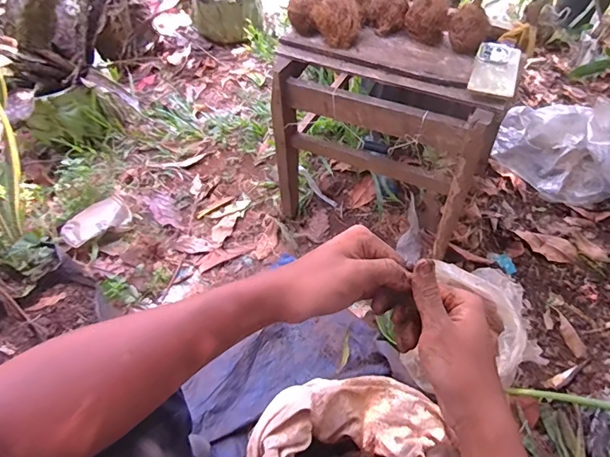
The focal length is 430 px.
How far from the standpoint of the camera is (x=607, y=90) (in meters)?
1.558

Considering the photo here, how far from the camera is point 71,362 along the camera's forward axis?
326 mm

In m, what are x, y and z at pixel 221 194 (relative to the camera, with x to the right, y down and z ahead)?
(-0.237, -0.098, 1.267)

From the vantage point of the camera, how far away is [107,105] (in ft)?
4.490

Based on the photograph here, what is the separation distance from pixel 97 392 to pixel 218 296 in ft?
0.344

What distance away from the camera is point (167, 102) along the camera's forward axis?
4.966 ft

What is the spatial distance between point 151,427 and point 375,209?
33.30 inches

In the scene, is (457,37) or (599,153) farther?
(599,153)

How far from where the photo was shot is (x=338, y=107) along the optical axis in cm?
83.9

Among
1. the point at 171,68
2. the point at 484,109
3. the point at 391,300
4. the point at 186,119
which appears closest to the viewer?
the point at 391,300

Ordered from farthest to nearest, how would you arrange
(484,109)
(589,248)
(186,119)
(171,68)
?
(171,68) → (186,119) → (589,248) → (484,109)

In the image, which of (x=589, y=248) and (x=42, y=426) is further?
(x=589, y=248)

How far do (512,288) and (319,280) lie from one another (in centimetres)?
60.6

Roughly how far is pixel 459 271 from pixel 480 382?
0.533 m

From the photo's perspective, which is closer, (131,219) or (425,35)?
(425,35)

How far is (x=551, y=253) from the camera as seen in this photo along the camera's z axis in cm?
103.5

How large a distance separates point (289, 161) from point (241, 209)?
25.4 centimetres

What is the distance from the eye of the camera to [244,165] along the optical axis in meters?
1.335

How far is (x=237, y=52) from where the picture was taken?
1.822m

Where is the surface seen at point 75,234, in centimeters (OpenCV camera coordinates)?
(-55.3, 1.3, 109.9)

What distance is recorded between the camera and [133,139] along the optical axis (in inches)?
55.59

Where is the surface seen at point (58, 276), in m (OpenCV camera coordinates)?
(-0.455, 0.088, 0.843)

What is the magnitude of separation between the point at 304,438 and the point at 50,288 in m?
0.539
